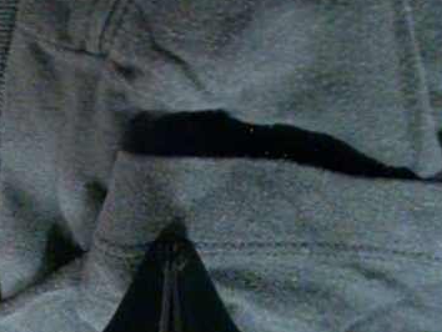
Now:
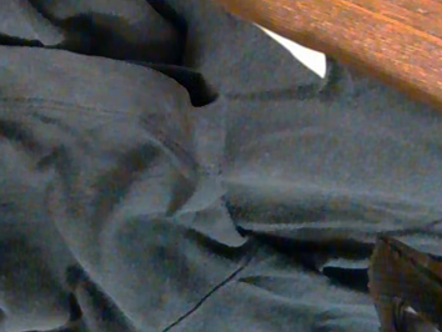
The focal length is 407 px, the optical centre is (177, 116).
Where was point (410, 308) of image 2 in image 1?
on the gripper
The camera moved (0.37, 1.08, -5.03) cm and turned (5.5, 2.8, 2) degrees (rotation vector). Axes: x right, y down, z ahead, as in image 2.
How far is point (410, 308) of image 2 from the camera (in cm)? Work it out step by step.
Match in image 1: it moves with the camera, so can't triangulate
Depth ≈ 8.1 cm
